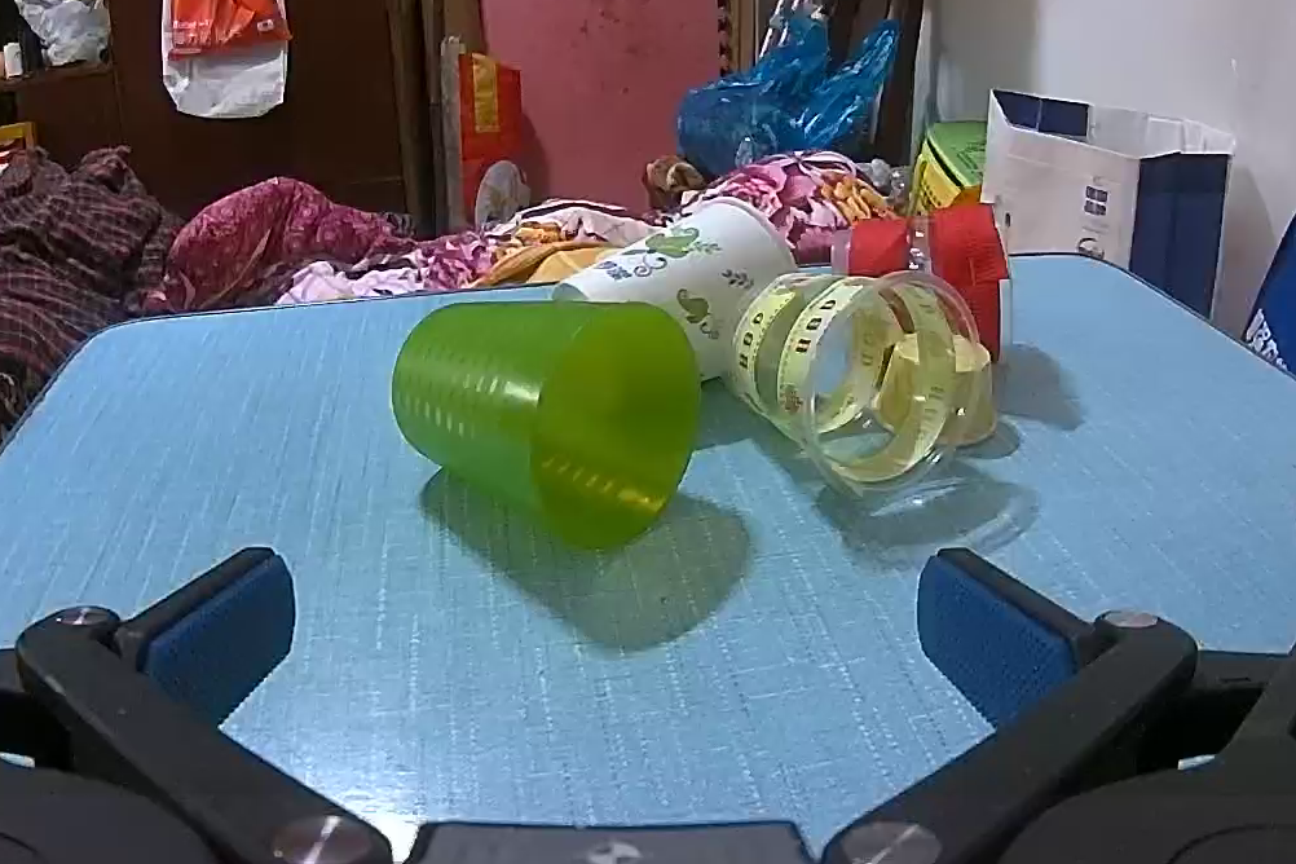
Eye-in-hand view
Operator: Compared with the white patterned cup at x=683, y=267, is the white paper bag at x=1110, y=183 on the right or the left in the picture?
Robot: Right
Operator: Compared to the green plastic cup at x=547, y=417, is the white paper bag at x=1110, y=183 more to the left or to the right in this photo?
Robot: Right
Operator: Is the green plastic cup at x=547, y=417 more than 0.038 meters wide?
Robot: Yes
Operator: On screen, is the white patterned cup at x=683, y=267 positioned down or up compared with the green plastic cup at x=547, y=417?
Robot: Up
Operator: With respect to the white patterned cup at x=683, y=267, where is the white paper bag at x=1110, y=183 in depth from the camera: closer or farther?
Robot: Farther
